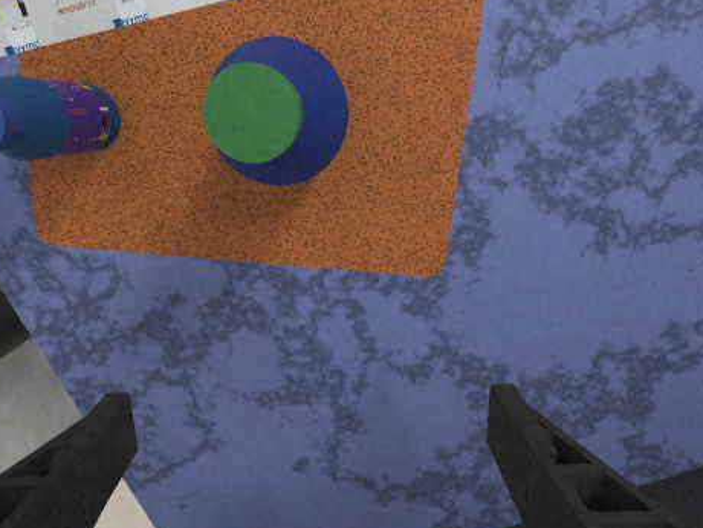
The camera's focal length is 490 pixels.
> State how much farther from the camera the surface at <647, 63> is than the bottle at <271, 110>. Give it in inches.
approximately 6.5 inches
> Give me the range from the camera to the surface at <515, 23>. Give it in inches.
approximately 12.2 inches
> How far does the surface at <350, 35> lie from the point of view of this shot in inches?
approximately 12.2 inches
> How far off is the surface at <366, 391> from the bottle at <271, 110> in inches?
approximately 11.0 inches
